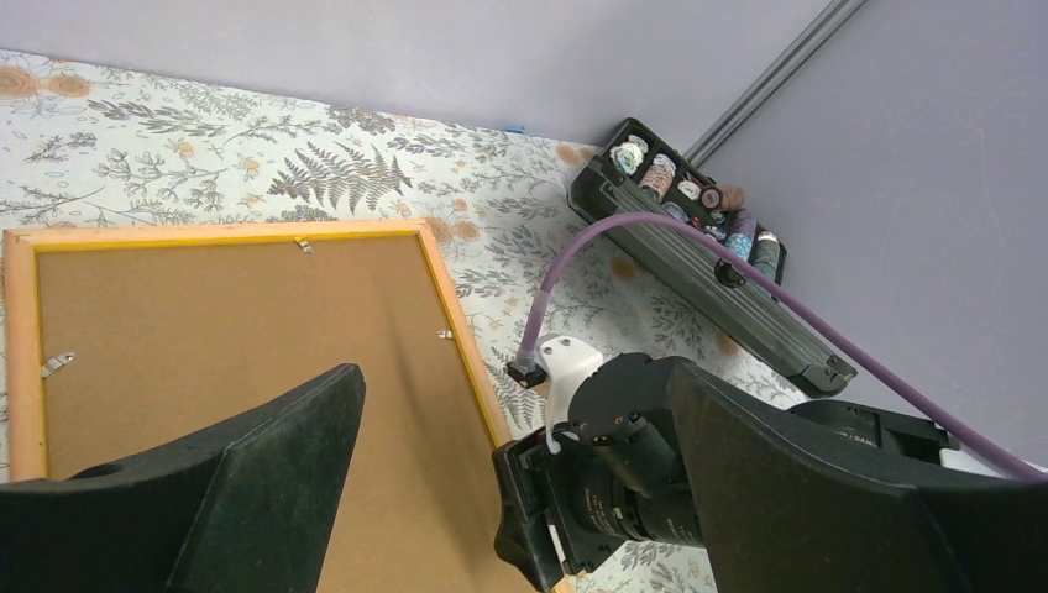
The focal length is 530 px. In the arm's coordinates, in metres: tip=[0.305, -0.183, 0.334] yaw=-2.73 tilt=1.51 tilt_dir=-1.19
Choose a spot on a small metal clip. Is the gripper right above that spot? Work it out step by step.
Small metal clip: at (63, 358)
Spot straight below the gripper: (316, 560)
Offset right in the picture ≈ -0.198 m
Offset up in the picture ≈ 0.113 m
Picture right, in the arm's axes = (cos(yaw), sin(yaw)) = (cos(-2.73), sin(-2.73)) = (-0.916, -0.400)
Picture up, in the arm's axes = (-sin(yaw), cos(yaw)) = (0.400, -0.916)
Move = offset right × picture right + offset up × picture up = -0.198 × (-0.916, -0.400) + 0.113 × (0.400, -0.916) = (0.227, -0.024) m
Target = tip + move = (0.305, -0.183) + (0.227, -0.024) = (0.532, -0.207) m
Distance to move = √(0.227² + (-0.024)²) = 0.228 m
Lined up (within 0.02 m)? 0.228 ≥ 0.02, so no
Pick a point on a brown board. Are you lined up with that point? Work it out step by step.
Brown board: at (202, 326)
Spot straight below the gripper: (316, 560)
Offset right in the picture ≈ -0.126 m
Offset up in the picture ≈ 0.161 m
Picture right, in the arm's axes = (cos(yaw), sin(yaw)) = (cos(-2.73), sin(-2.73)) = (-0.916, -0.400)
Picture up, in the arm's axes = (-sin(yaw), cos(yaw)) = (0.400, -0.916)
Move = offset right × picture right + offset up × picture up = -0.126 × (-0.916, -0.400) + 0.161 × (0.400, -0.916) = (0.180, -0.097) m
Target = tip + move = (0.305, -0.183) + (0.180, -0.097) = (0.485, -0.280) m
Distance to move = √(0.180² + (-0.097)²) = 0.204 m
Lined up (within 0.02 m)? 0.204 ≥ 0.02, so no
